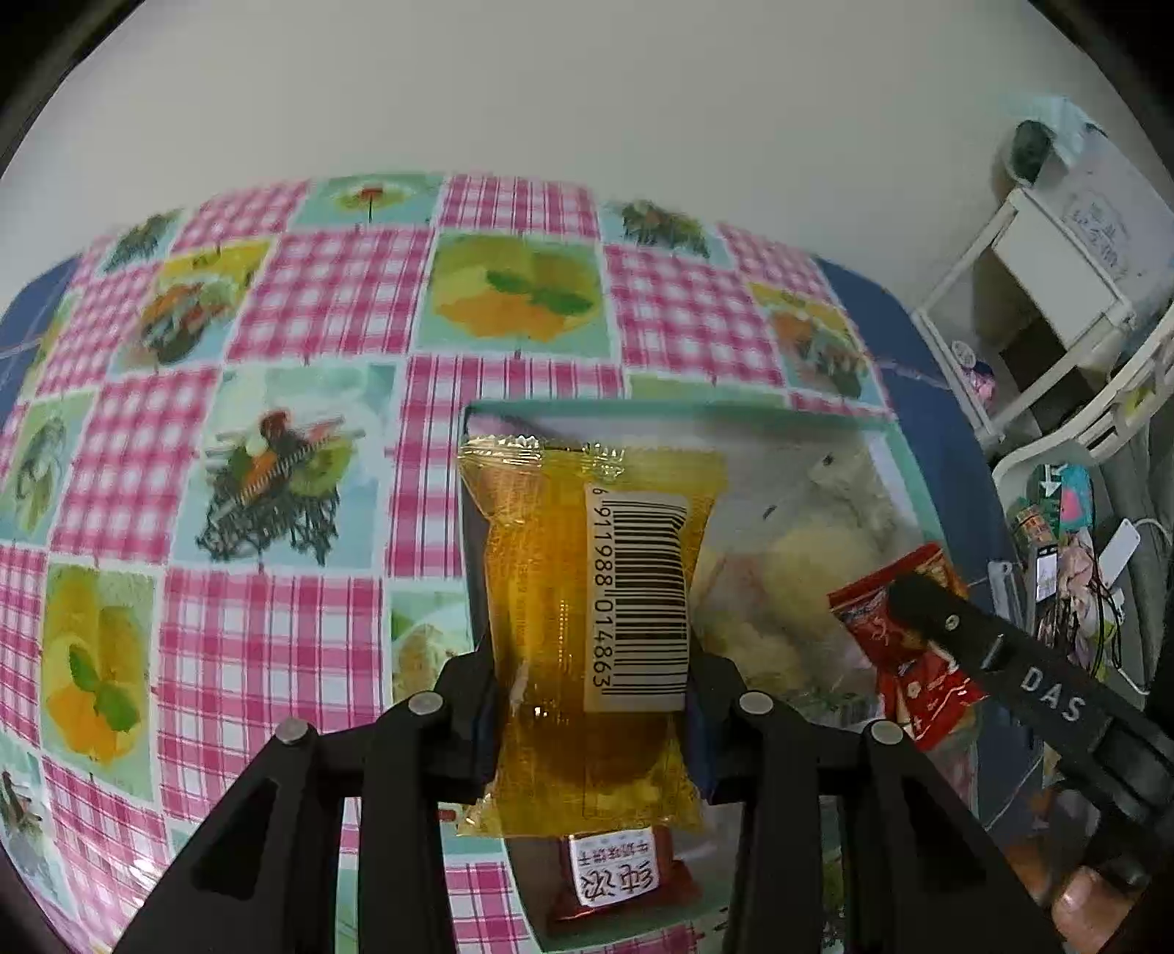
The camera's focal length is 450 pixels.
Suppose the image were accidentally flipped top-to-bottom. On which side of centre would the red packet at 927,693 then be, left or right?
right
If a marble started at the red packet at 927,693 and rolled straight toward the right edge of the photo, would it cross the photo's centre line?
no
